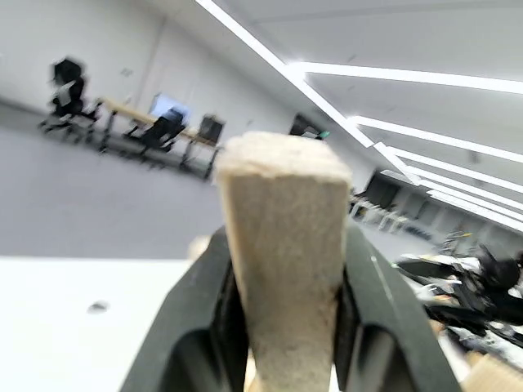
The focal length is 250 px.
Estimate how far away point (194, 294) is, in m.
0.06
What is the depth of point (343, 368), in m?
0.06
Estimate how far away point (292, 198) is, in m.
0.05
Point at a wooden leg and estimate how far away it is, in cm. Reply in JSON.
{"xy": [286, 185], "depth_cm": 5.1}
